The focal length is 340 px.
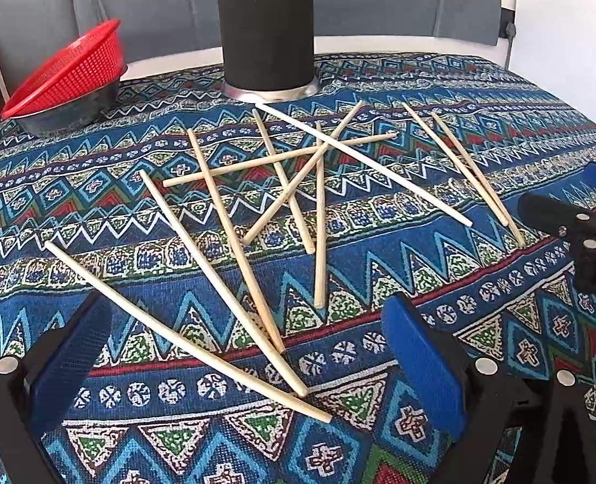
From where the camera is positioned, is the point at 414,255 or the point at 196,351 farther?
the point at 414,255

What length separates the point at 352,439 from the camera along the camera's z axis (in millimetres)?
115

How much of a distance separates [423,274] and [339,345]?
6.4 cm

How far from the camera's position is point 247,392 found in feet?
0.420

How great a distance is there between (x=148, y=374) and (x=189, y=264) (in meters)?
0.066

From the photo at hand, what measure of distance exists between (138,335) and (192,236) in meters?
0.069

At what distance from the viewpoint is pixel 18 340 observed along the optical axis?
125mm

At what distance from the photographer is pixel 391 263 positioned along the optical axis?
180 mm

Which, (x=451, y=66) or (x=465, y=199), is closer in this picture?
(x=465, y=199)

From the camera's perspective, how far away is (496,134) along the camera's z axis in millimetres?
302

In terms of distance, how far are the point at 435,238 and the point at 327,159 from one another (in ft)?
0.342

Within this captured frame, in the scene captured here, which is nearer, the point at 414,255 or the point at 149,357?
the point at 149,357

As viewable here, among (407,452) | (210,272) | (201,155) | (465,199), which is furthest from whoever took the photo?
(201,155)

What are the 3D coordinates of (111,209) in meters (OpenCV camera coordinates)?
(-0.126, -0.020, 0.202)

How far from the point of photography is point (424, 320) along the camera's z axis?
0.321ft

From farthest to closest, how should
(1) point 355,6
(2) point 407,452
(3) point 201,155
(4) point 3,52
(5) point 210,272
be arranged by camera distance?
1. (1) point 355,6
2. (4) point 3,52
3. (3) point 201,155
4. (5) point 210,272
5. (2) point 407,452

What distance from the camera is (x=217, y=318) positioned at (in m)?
0.152

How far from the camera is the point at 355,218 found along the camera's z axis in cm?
20.4

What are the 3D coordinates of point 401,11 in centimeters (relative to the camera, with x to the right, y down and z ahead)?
(24.1, -47.0, 56.3)

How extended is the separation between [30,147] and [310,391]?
367mm

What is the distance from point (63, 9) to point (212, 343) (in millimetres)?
589

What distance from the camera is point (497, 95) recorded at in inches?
15.67

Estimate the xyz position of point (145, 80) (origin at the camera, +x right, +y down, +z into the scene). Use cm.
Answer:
(-20.7, -22.2, 39.0)
